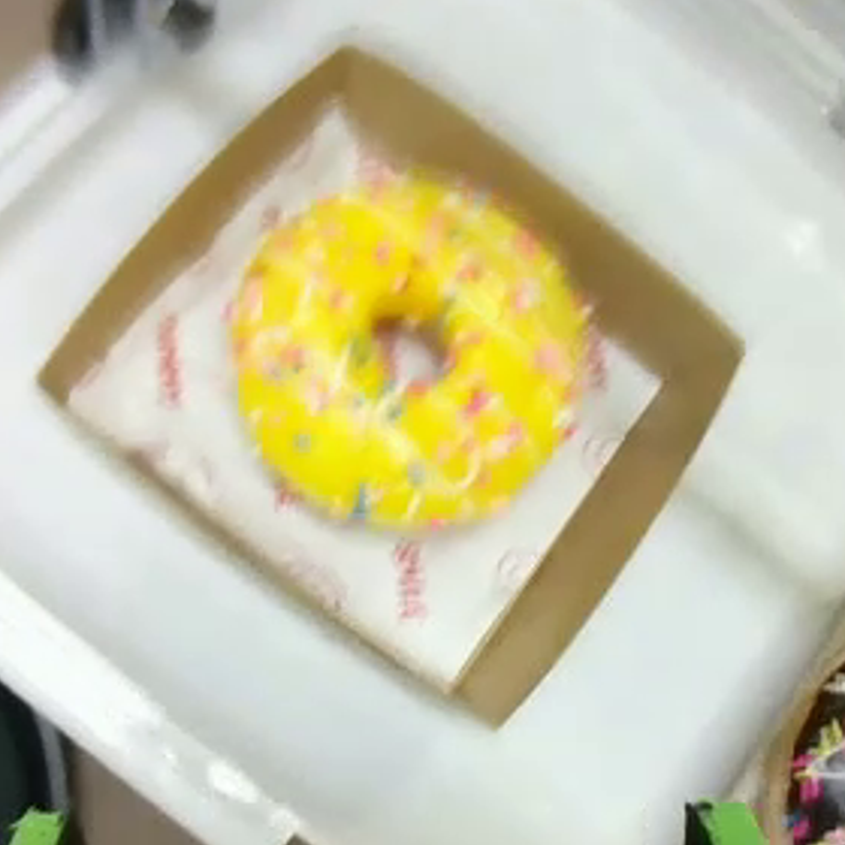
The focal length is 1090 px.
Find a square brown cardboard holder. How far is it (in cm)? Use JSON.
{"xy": [653, 315], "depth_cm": 30.1}
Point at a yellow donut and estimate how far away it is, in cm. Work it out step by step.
Pixel: (417, 255)
Edges: (232, 319), (578, 388)
Size in pixels = √((578 − 232)² + (388 − 319)²) = 353 px
True size ≈ 9.0 cm
Distance from the camera = focal length × true size / size in pixels = 1090 × 9.0 / 353 = 27.8 cm
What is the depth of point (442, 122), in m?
0.291
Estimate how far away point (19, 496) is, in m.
0.270
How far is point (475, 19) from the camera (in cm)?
33.3
